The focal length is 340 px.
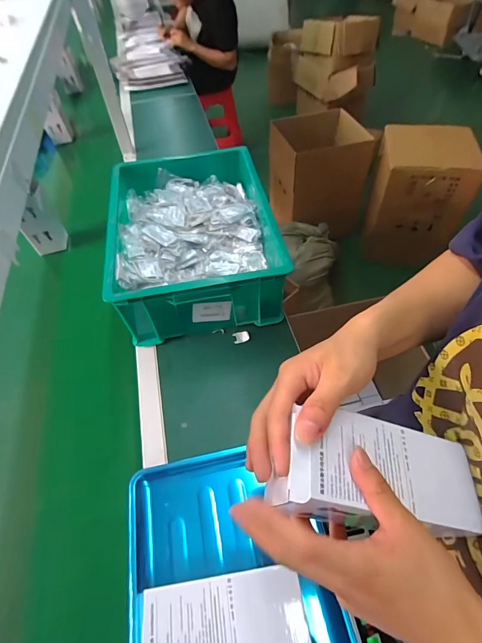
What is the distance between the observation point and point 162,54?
1779 millimetres

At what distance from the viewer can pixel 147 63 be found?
1.741m

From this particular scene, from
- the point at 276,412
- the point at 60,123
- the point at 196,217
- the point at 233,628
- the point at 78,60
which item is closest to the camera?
the point at 276,412

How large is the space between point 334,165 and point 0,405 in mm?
1692

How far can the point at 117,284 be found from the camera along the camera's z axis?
25.50 inches

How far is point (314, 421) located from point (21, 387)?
908 millimetres

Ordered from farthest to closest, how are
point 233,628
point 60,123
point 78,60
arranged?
point 78,60 → point 60,123 → point 233,628

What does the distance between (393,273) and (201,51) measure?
177.8 centimetres

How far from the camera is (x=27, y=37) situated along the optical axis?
65.7 cm

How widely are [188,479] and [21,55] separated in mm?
872

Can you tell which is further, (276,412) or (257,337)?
(257,337)

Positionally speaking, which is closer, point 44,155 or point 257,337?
point 257,337

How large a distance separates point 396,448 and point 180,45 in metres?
2.670

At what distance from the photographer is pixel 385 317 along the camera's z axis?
315mm

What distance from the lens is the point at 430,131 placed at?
167.2 centimetres

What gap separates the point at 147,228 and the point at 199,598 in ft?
2.191

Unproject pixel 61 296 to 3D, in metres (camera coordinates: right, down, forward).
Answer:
(-0.535, -0.076, 1.015)

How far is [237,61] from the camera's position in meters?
2.266

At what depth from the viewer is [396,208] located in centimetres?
165.7

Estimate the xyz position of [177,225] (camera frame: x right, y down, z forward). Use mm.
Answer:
(-153, -231, 824)

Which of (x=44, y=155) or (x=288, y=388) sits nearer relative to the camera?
(x=288, y=388)

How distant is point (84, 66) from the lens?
5.809 feet

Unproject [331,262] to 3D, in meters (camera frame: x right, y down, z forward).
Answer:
(0.425, -0.277, 1.598)
